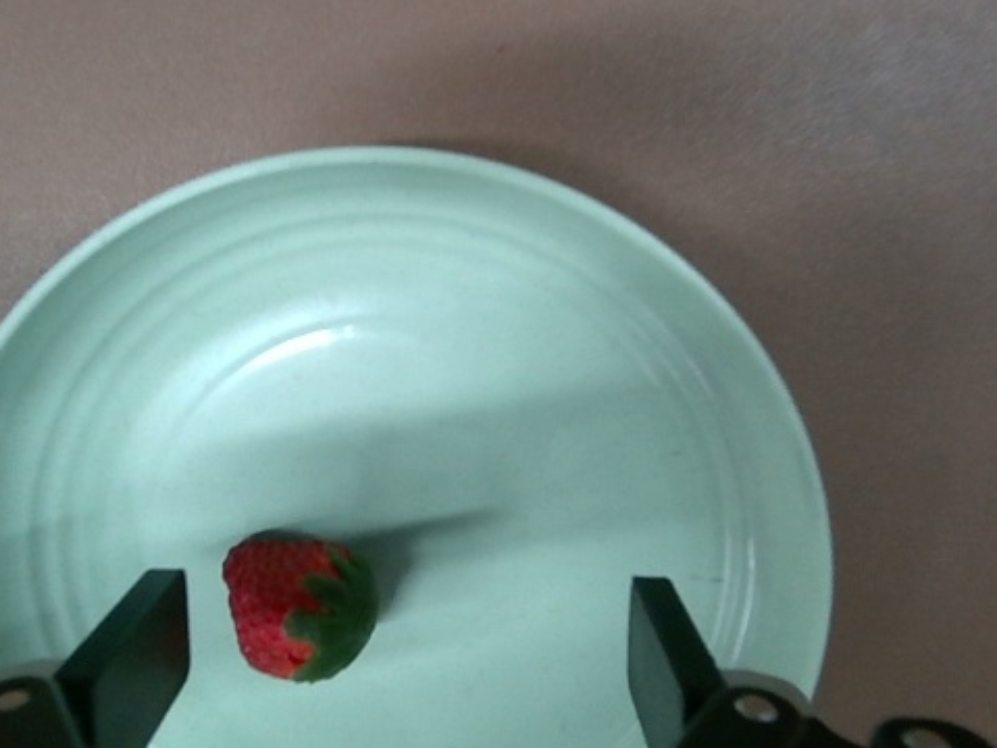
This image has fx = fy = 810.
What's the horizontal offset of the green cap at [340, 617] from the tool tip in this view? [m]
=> 0.016 metres to the left
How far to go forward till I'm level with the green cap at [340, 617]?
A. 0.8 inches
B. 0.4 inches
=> B
